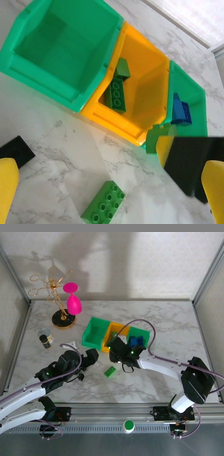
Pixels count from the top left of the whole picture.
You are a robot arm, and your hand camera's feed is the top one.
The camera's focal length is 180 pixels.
left/right shift for the flat green lego @ x=103, y=209 (meters; positive means right) = -0.009
the flat green lego @ x=103, y=209 ahead of fingertips along the approach axis (meters) = 0.081
the flat green lego @ x=103, y=209 above/below tool axis (wrist cam) (meters; count down as positive) = +0.162
